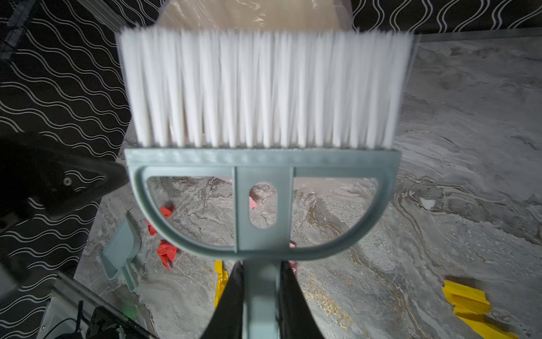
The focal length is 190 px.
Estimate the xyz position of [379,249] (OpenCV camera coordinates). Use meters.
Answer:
(0.209, 0.139, 0.334)

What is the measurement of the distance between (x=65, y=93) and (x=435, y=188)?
90.5cm

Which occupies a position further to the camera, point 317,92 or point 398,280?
point 398,280

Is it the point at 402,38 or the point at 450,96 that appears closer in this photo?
the point at 402,38

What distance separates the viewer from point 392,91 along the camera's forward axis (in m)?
0.068

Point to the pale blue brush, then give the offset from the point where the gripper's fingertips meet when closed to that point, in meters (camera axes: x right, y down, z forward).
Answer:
(264, 164), offset (0.002, -0.051, -0.019)

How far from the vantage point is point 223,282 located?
1.309ft

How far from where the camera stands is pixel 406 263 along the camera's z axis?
0.317m

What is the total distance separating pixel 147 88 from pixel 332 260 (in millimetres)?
384

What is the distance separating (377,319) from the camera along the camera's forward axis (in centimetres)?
31.3

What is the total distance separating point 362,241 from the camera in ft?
1.129

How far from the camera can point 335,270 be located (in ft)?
1.140

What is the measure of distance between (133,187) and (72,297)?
73.7cm

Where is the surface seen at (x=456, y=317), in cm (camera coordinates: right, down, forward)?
(29.3, 21.3, 28.5)

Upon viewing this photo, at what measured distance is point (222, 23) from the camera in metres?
0.277

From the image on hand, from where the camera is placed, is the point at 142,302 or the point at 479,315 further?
the point at 142,302

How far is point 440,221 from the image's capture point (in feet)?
1.034

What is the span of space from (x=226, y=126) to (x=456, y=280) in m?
0.425
